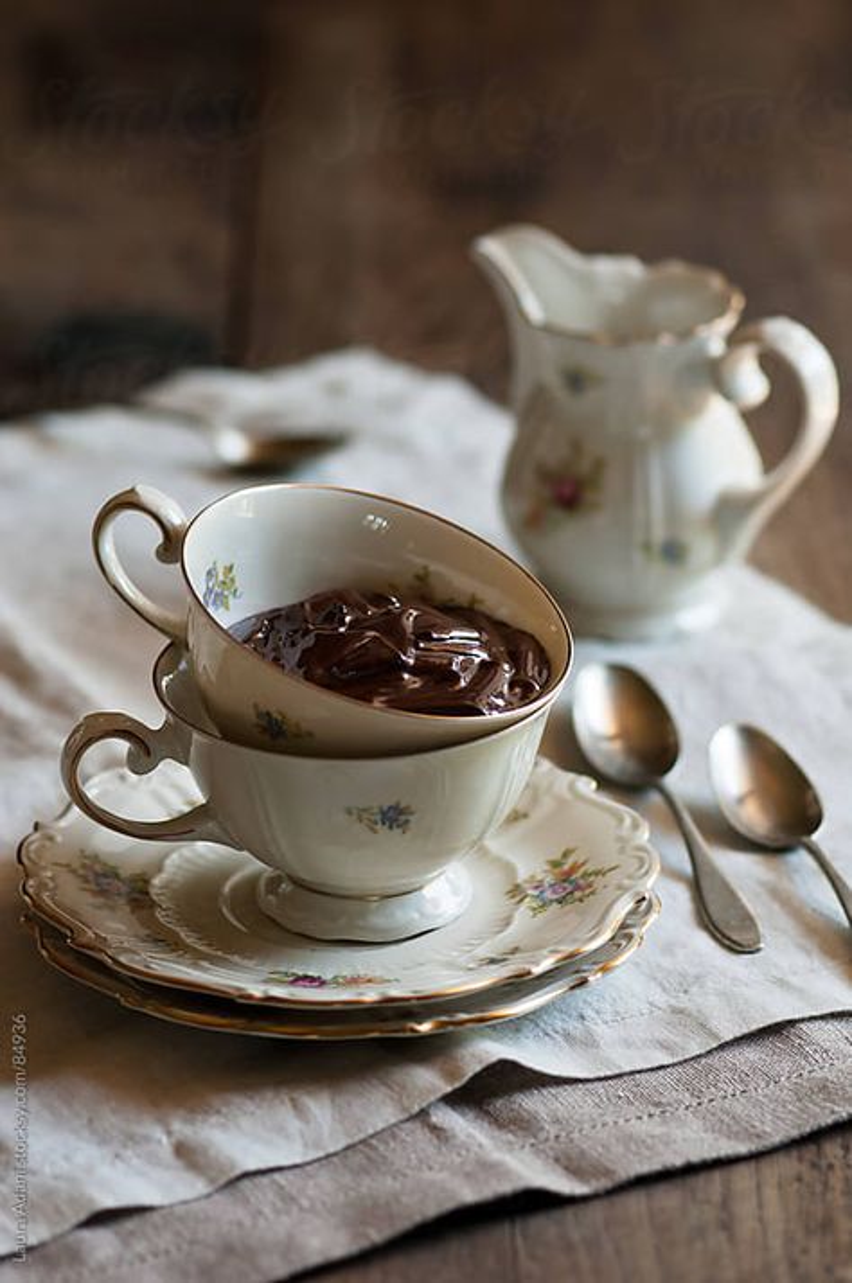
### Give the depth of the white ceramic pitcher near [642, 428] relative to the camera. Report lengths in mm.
822 mm

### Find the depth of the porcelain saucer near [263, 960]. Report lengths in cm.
61.8 cm

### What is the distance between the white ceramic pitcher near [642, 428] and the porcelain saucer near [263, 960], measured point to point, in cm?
26.7 cm

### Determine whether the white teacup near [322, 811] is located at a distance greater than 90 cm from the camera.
No

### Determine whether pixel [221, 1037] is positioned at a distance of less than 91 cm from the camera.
Yes

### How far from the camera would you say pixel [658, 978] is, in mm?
641 mm

